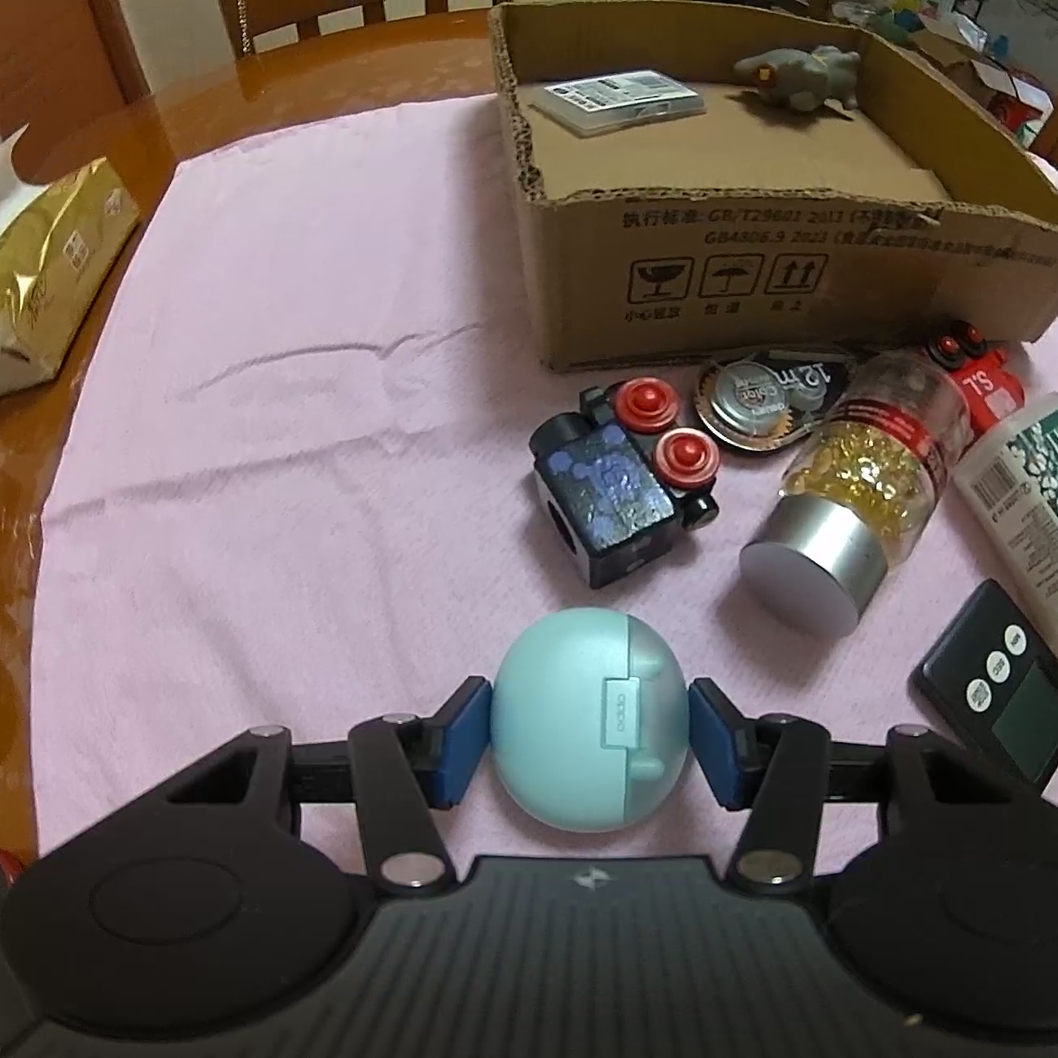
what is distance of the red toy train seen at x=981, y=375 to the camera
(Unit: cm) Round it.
The camera is 19 centimetres from the red toy train seen at x=981, y=375.

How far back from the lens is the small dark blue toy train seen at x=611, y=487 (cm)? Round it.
16 centimetres from the camera.

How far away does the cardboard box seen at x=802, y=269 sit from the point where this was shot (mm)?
177 millimetres from the camera.

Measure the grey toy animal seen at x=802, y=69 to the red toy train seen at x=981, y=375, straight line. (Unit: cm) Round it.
About 22 centimetres apart.

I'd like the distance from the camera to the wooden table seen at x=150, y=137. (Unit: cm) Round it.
Its depth is about 31 centimetres.

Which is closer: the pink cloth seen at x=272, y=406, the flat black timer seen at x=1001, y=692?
The flat black timer is closer.

